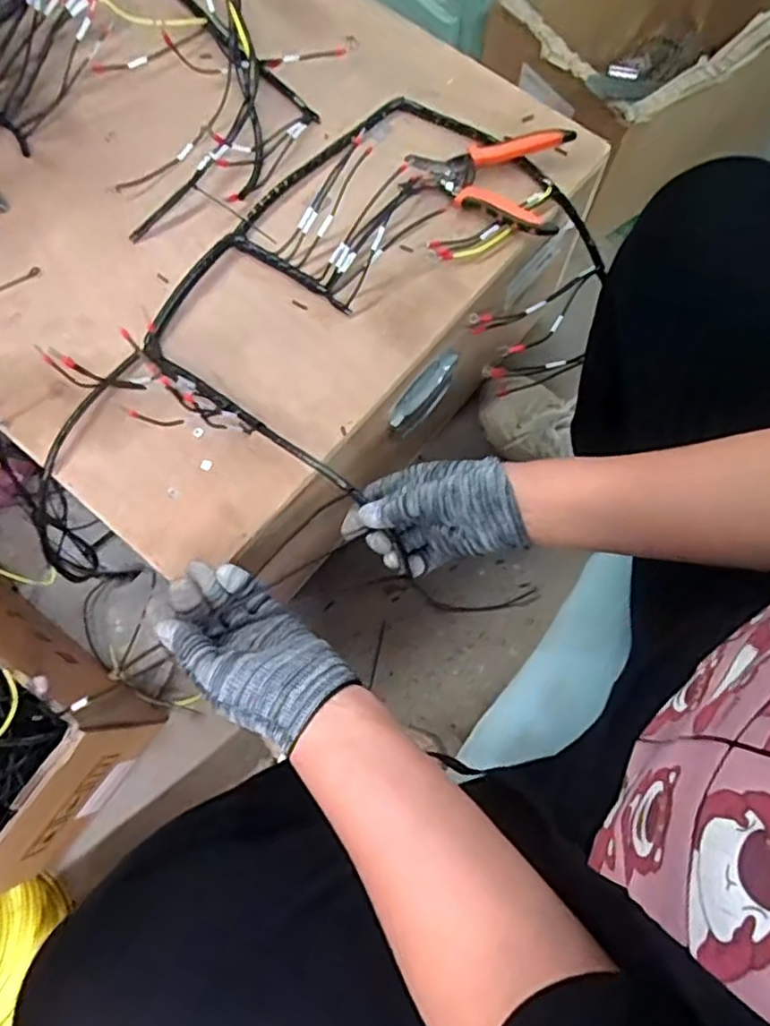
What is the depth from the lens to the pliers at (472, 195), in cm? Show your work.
Edges: (406, 163), (575, 133)
Actual span across the line of sight ≈ 16.7 cm
Span in pixels = sqrt((575 - 406)^2 + (163 - 133)^2) = 172 px
Focal length ≈ 670 px
Depth = focal length * actual span / span in pixels = 670 * 16.7 / 172 = 65.1 cm
